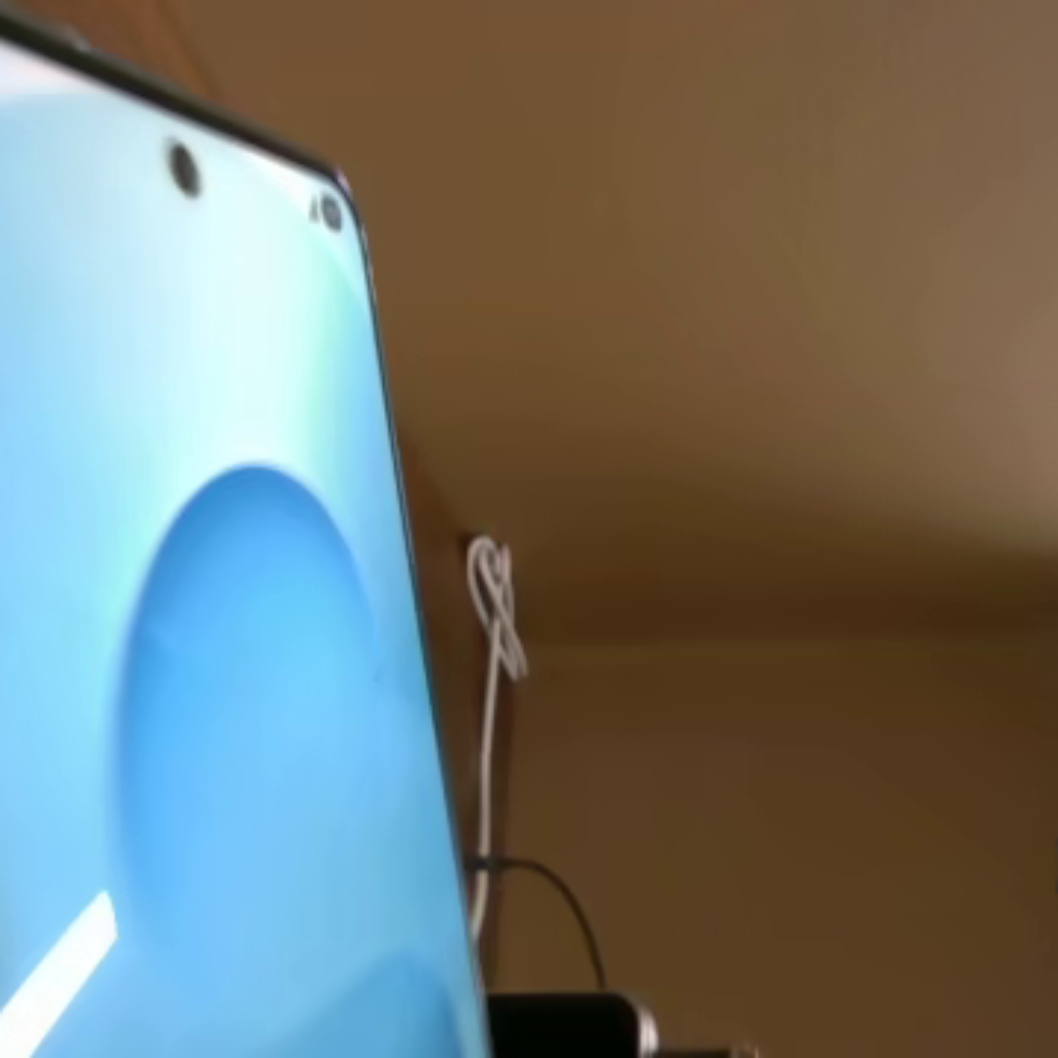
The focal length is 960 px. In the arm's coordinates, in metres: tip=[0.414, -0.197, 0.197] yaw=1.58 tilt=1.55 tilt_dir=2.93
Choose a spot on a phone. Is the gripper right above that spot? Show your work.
Phone: pixel (51, 386)
Where the gripper would land: (430, 877)
Gap right in the image ≈ -0.064 m
Gap up in the image ≈ -0.011 m (measured in the arm's xy plane; from this camera angle, the point appears above the landing spot)
Image right, in the arm's axes = (cos(yaw), sin(yaw)) = (cos(1.58), sin(1.58)) = (-0.009, 1.000)
Image up, in the arm's axes = (-sin(yaw), cos(yaw)) = (-1.000, -0.009)
Move = gap right × image right + gap up × image up = -0.064 × (-0.009, 1.000) + (-0.011) × (-1.000, -0.009) = (0.012, -0.064) m
Target = tip + move = (0.414, -0.197) + (0.012, -0.064) = (0.426, -0.261) m
Distance to move = √(0.012² + (-0.064)²) = 0.065 m
Lined up (within 0.02 m)? 0.065 ≥ 0.02, so no
